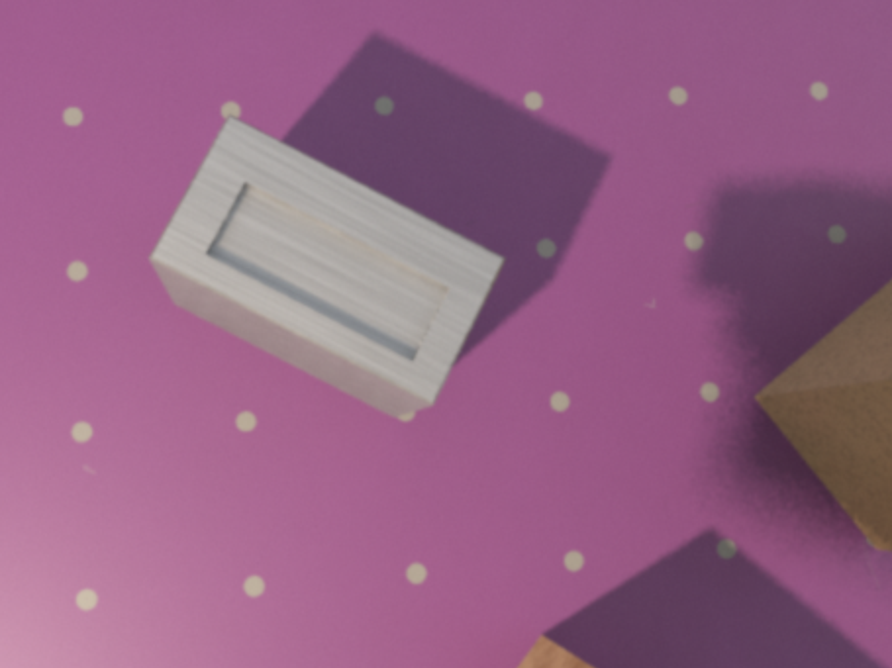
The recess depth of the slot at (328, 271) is 4 millimeters.
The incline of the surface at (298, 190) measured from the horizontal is 0 degrees.
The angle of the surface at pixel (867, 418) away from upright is 0 degrees.
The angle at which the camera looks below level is 79 degrees.
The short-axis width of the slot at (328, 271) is 16 millimeters.
